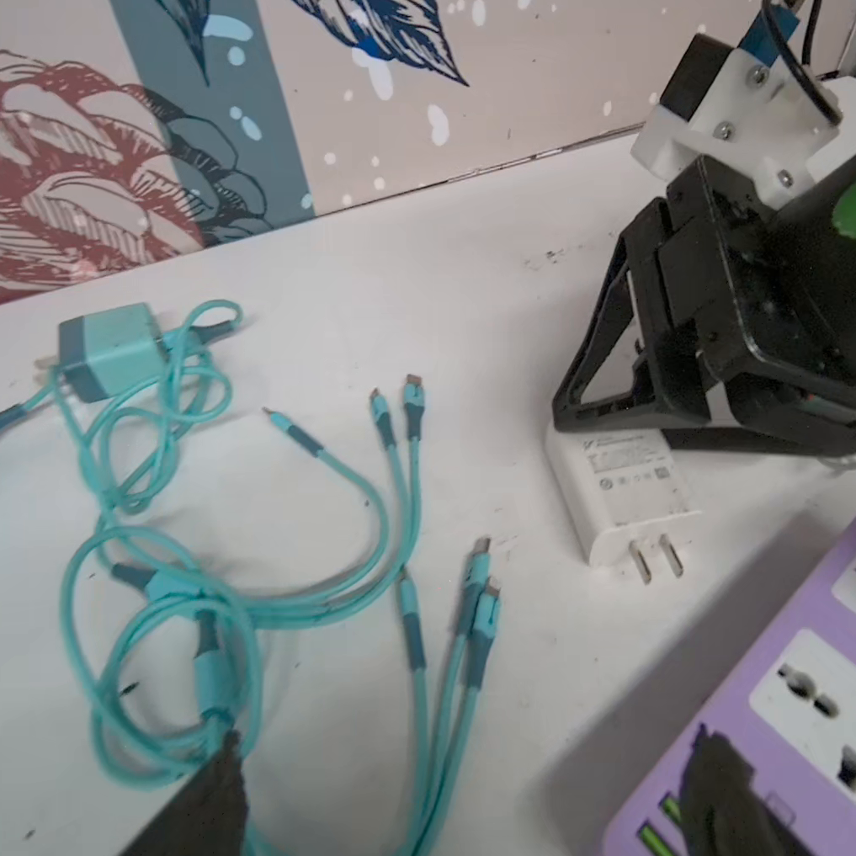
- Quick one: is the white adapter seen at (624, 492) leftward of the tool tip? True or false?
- false
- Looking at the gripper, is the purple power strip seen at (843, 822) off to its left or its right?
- From what I can see, right.
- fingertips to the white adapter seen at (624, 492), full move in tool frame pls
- Go 6.8 cm right, 2.6 cm down and 12.8 cm forward.
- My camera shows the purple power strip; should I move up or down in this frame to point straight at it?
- Go down.
